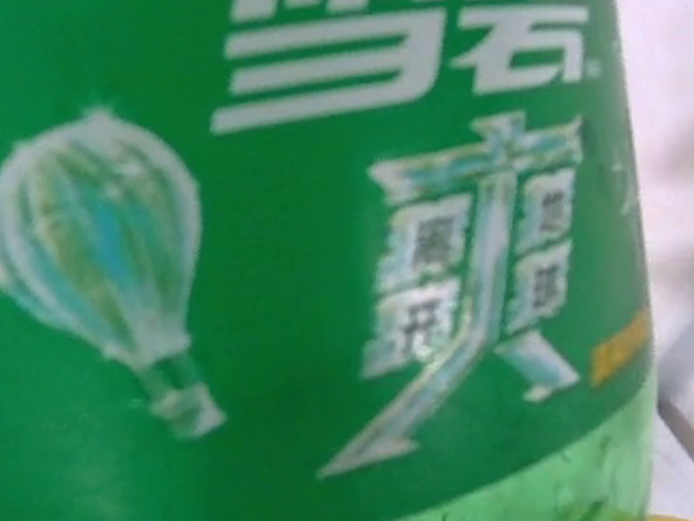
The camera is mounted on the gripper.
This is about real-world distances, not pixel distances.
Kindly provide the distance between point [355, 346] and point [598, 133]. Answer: Close to 3.0 centimetres.
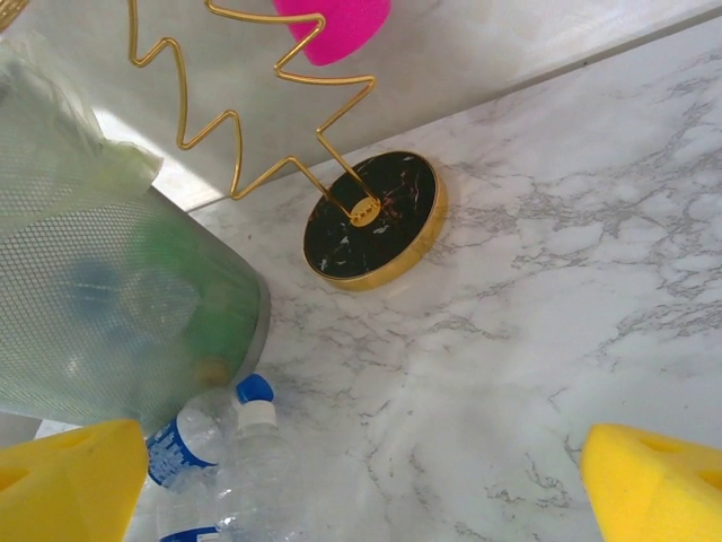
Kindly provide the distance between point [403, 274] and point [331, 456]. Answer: Close to 16.2 centimetres.
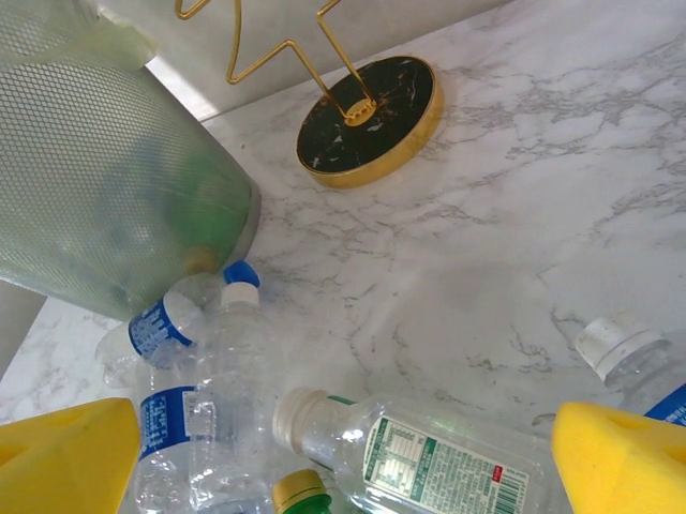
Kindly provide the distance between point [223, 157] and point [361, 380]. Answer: Close to 26.9 centimetres.
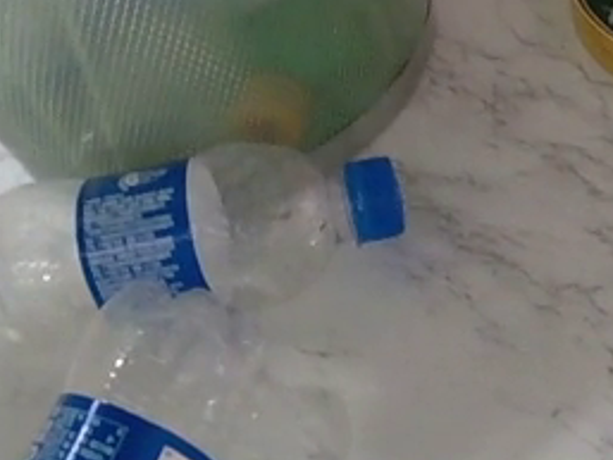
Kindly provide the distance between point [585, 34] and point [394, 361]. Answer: Close to 16.7 centimetres.
